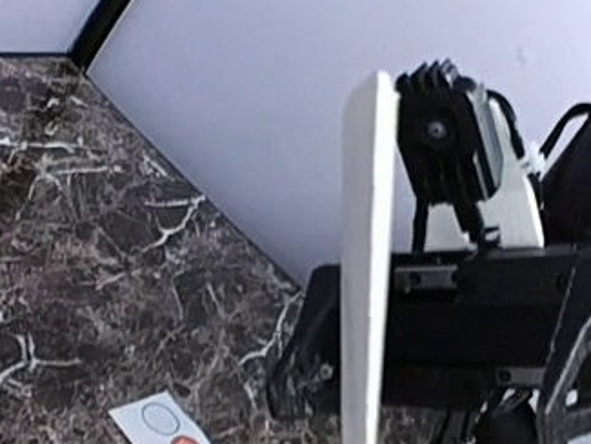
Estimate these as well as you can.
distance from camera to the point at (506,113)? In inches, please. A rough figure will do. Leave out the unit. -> 9
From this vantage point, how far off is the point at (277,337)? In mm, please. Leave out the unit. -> 677
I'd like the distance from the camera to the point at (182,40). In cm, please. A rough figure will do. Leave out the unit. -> 87
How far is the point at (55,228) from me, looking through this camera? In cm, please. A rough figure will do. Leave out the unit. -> 57
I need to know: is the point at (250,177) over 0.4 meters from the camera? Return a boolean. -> true
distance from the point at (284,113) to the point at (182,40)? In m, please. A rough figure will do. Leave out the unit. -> 0.19
